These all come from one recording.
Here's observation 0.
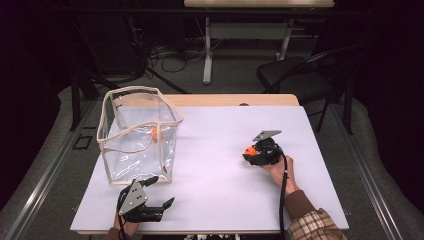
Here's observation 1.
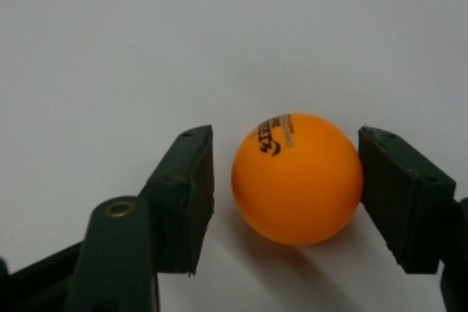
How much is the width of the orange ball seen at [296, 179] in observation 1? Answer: 1.3 inches
